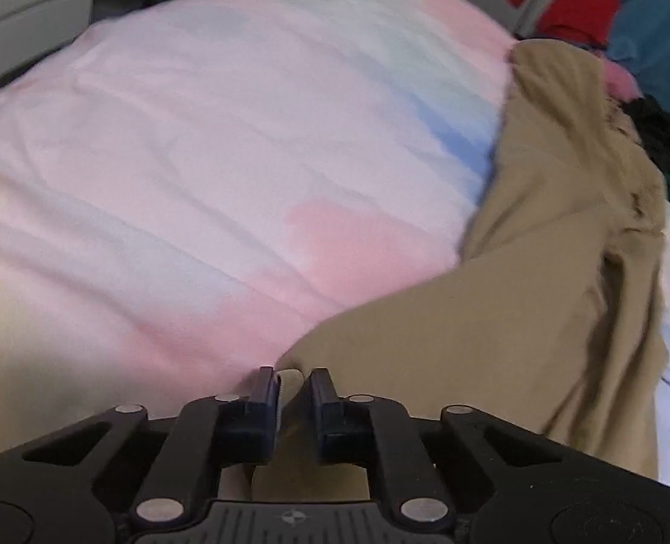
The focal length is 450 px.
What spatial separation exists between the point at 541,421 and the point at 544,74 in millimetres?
424

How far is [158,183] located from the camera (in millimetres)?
190

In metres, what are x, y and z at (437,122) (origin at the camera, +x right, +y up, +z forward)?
(0.080, 0.114, 0.328)

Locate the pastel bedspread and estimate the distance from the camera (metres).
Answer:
[144, 177], 0.188 metres

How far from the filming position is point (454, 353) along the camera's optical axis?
18.9cm

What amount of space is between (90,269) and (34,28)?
1020 mm

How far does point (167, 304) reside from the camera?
167 millimetres

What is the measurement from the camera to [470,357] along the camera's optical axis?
7.55 inches

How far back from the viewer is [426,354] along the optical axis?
18.4 centimetres

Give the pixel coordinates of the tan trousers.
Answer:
(555,235)

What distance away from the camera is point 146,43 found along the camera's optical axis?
0.232 meters

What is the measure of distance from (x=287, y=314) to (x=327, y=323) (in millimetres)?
23

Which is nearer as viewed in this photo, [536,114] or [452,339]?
[452,339]

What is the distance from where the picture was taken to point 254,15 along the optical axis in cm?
30.2

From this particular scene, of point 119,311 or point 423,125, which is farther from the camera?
point 423,125

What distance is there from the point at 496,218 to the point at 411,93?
0.124m

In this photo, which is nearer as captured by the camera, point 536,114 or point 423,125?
point 423,125

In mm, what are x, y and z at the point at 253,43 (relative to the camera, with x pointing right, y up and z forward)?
(-53, 157, 278)

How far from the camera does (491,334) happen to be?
8.17 inches
